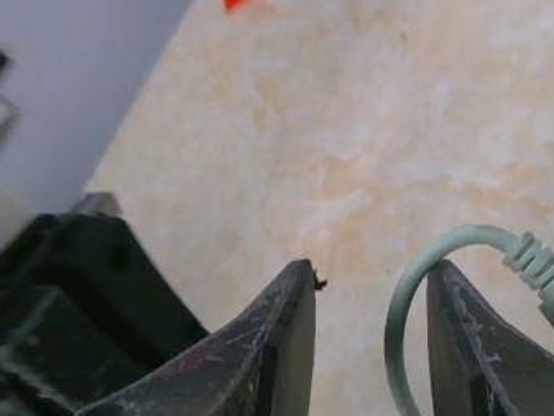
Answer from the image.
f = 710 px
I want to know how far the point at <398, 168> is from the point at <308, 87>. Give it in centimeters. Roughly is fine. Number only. 12
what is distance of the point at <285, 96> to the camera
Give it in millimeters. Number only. 492
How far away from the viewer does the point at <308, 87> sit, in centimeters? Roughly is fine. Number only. 47
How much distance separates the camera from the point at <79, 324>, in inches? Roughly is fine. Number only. 7
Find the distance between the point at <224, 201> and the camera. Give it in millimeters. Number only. 501
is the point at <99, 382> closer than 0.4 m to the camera yes
